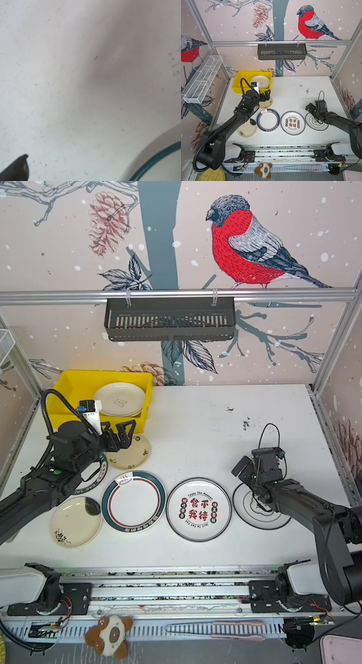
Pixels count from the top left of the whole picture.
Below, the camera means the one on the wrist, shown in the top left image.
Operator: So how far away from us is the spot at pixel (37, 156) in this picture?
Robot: 180 mm
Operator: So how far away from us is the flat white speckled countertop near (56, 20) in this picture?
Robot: 158 mm
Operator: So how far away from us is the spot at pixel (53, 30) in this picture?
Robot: 161 mm
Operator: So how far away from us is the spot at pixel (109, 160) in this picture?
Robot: 135 mm
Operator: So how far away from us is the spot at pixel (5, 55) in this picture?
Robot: 203 mm
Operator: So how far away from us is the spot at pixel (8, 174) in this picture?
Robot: 89 mm
